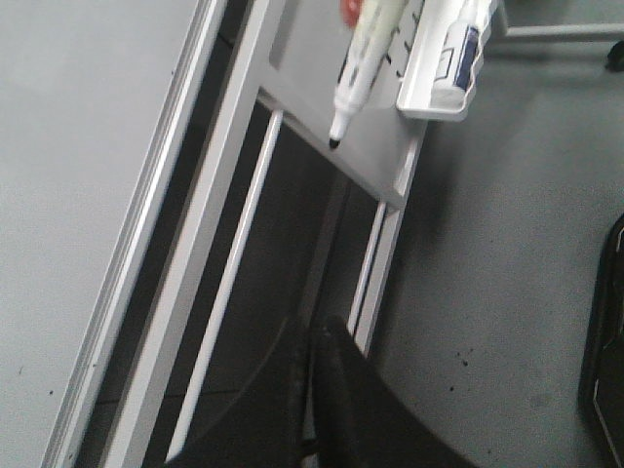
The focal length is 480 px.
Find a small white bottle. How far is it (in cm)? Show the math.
Location: (453, 75)
Edges: (442, 50), (474, 58)
Apparent size = sqrt((474 - 442)**2 + (58 - 50)**2) = 33 px
Actual size ~ 3.9 cm
Distance = focal length * actual size / apparent size = 480 * 3.9 / 33 = 56.7 cm
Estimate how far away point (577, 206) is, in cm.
91.4
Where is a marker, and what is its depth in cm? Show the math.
Location: (373, 26)
Edges: (343, 64), (375, 76)
Apparent size = sqrt((375 - 343)**2 + (76 - 64)**2) = 34 px
Actual size ~ 1.3 cm
Distance = focal length * actual size / apparent size = 480 * 1.3 / 34 = 18.4 cm
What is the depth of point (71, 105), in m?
0.244
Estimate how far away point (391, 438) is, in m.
0.067
